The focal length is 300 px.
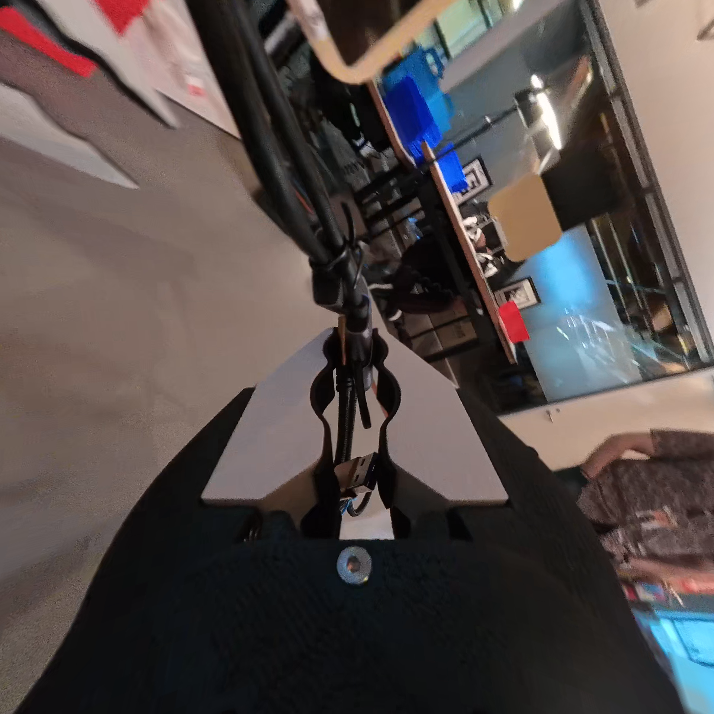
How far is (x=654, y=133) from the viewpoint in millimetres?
2645

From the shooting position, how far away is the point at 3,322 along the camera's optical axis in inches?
6.78

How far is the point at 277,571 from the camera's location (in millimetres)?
49

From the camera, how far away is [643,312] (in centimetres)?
308.8

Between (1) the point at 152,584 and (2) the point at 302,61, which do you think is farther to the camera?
(2) the point at 302,61

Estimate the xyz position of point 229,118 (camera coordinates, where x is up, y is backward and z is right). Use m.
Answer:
(0.333, -0.418, -0.178)

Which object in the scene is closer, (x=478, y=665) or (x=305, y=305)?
(x=478, y=665)

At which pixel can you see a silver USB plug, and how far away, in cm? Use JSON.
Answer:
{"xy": [357, 473], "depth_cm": 12.2}

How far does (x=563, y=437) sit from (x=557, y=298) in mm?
1716

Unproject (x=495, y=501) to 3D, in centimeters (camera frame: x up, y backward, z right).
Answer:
(-3.1, -6.4, 2.9)

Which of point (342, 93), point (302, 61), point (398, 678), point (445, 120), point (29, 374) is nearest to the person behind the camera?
point (398, 678)

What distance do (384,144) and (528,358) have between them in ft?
9.916

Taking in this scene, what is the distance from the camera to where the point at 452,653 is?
0.135 feet

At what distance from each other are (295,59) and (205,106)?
2.688m

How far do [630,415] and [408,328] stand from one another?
2.717m

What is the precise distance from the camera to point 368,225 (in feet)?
6.669

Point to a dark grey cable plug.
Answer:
(361, 328)

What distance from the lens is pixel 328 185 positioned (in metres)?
0.438

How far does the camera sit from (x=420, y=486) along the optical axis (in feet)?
0.219
